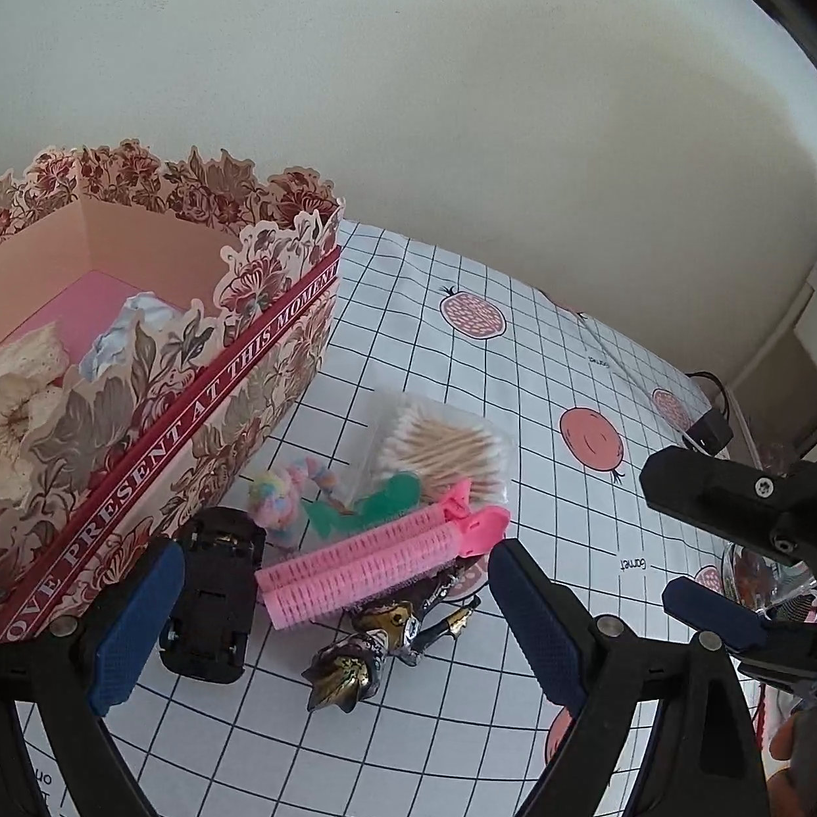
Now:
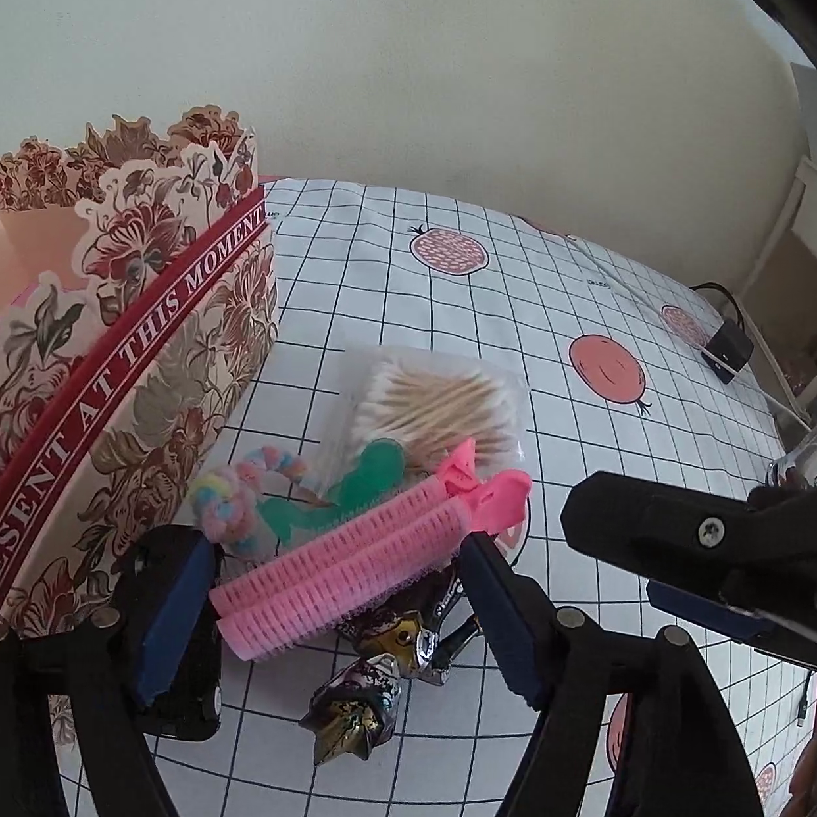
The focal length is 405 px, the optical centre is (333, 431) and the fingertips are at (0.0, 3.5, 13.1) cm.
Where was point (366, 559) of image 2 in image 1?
[380, 559]
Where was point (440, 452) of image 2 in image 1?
[444, 487]
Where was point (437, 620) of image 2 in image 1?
[422, 613]
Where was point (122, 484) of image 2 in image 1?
[201, 468]
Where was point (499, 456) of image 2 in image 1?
[488, 496]
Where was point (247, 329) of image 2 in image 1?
[303, 360]
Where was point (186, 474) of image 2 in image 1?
[236, 469]
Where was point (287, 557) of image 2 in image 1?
[321, 551]
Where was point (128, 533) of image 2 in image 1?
[191, 507]
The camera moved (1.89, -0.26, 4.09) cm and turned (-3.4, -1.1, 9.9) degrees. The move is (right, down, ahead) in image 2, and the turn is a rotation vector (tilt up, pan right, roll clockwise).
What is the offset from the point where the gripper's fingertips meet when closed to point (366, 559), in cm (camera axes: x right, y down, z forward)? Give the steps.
Match in image 1: (380, 559)
Lens distortion: small
With the camera's turn undone = (380, 559) rotated by (3.4, 1.1, -9.9) degrees = (406, 523)
Shift in x = 406 − 366 = 40 px
Pixels from centre = 406 − 333 = 73 px
Depth = (focal length × move right − pixels from centre × move ahead) ÷ shift = (405 × 1.89 − 73 × 4.09) ÷ 40 = (765.45 − 298.57) ÷ 40 = 466.88 ÷ 40 = 11.7 cm
Right of the camera = (x − centre x) × depth ÷ focal length = (366 − 333) × 11.7 ÷ 405 = 1.0 cm
Down from the camera = (y − centre y) × depth ÷ focal length = (559 − 431) × 11.7 ÷ 405 = 3.7 cm
From the fingertips = (right, down, depth) − fingertips = (1.0, 3.7, 11.7) − (0.0, 3.5, 13.1) = (1.0, 0.2, -1.4) cm
Is that point where the fingertips would close? yes
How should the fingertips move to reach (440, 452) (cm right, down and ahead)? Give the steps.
Match in image 1: (444, 487)
Lens distortion: too large to triangulate
Depth ≈ 14.7 cm
Right of the camera = (x − centre x) × depth ÷ focal length = (440 − 333) × 14.7 ÷ 405 = 3.9 cm
Down from the camera = (y − centre y) × depth ÷ focal length = (452 − 431) × 14.7 ÷ 405 = 0.8 cm
From the fingertips = (right, down, depth) − fingertips = (3.9, 0.8, 14.7) − (0.0, 3.5, 13.1) = (3.9, -2.7, 1.6) cm
Is that point where the fingertips would close? no
